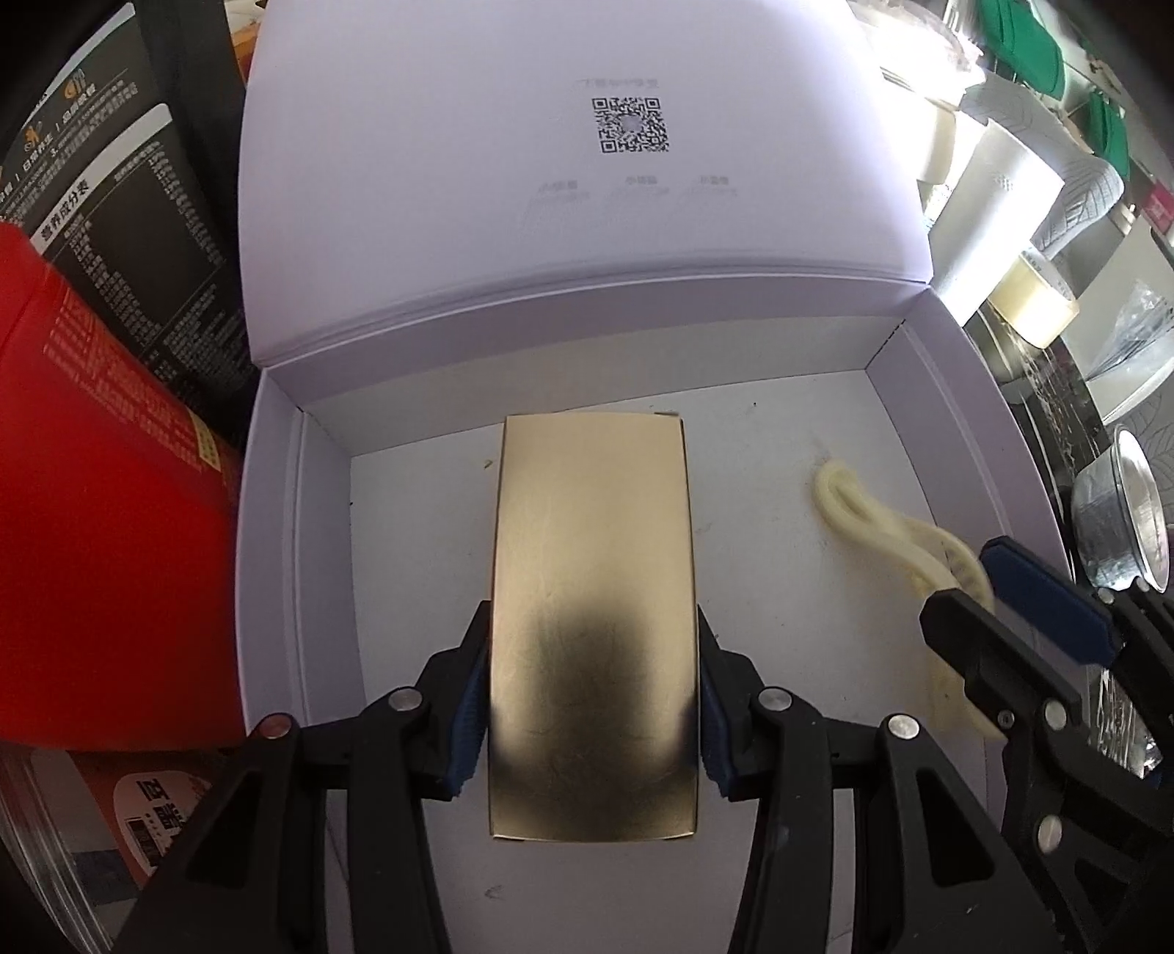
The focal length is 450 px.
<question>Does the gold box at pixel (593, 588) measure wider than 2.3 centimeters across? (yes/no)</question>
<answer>Yes</answer>
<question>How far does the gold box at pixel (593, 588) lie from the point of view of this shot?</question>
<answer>9.4 centimeters</answer>
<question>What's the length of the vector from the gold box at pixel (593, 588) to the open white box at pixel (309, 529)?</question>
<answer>8.2 centimeters</answer>
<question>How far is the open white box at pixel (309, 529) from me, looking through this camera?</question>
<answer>11.0 centimeters</answer>
